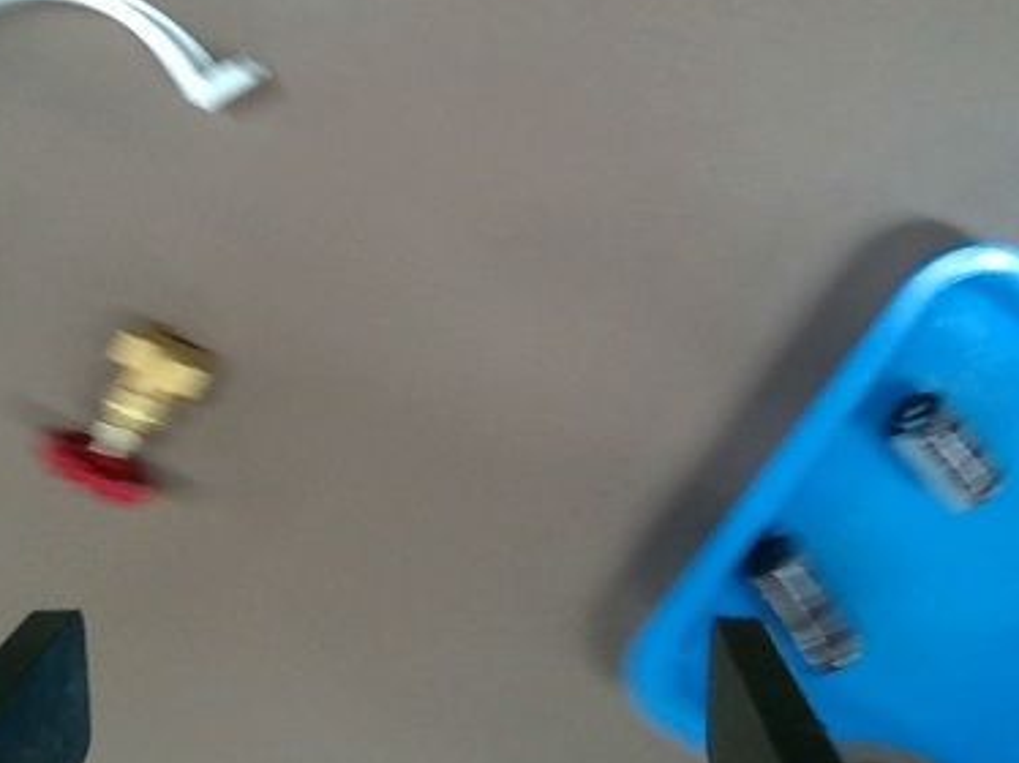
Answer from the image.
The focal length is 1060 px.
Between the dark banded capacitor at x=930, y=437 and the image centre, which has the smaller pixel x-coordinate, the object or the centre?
the centre

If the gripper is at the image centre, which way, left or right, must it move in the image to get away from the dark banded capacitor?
left

